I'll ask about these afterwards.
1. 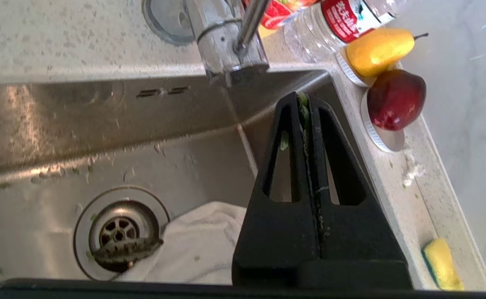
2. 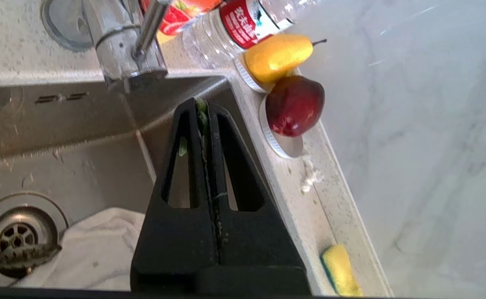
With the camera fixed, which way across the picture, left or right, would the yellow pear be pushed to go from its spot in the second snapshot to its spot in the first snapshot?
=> Right
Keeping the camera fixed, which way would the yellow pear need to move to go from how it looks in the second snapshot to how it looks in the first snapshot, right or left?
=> Right
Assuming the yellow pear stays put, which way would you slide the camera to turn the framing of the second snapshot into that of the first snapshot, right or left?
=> Left
